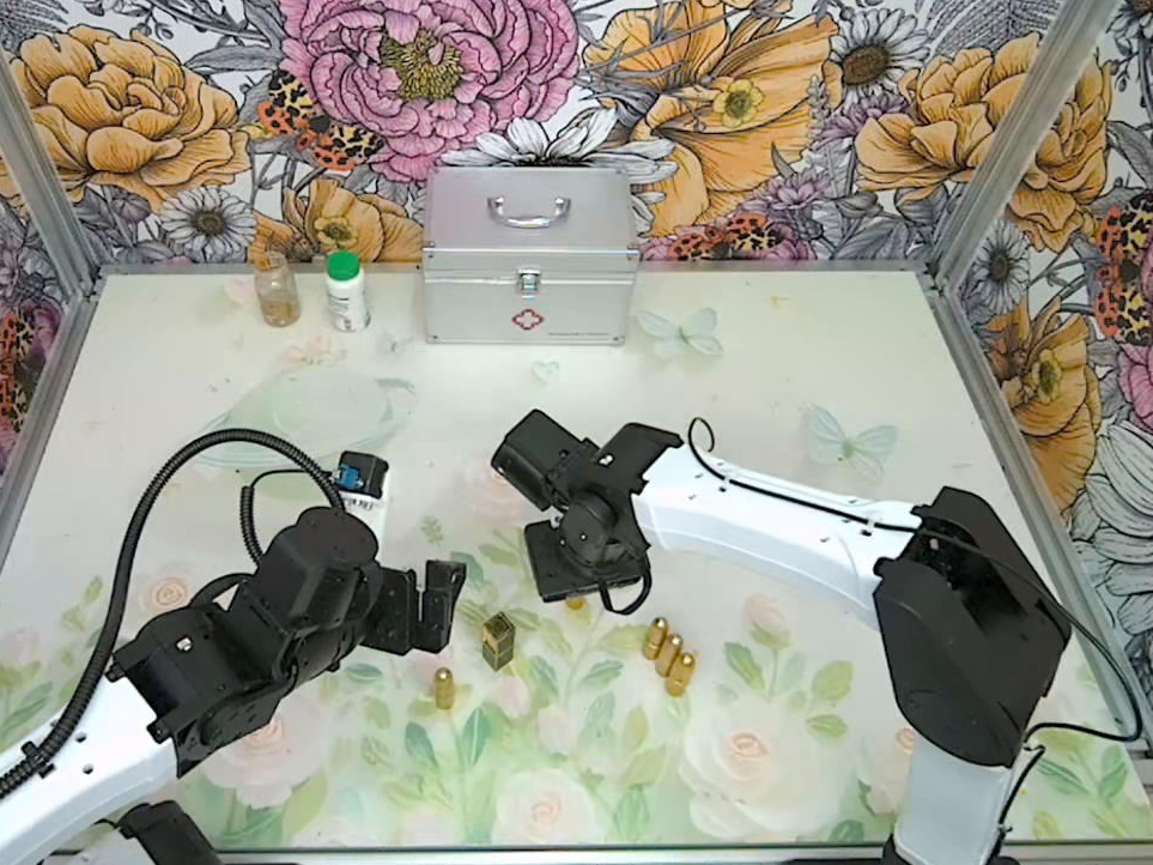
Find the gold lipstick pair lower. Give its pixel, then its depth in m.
(675, 669), 0.847 m
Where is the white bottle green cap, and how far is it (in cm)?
(345, 284), 111.9 cm
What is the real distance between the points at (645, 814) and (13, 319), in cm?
89.9
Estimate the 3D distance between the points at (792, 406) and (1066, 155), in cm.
41.6
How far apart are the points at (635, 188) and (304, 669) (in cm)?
78.2
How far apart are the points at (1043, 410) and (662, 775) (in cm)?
64.9
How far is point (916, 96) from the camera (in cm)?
107.8
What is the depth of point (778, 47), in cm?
102.1
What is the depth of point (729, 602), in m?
0.939
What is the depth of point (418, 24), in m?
1.002
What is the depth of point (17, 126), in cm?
107.4
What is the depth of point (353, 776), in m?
0.829
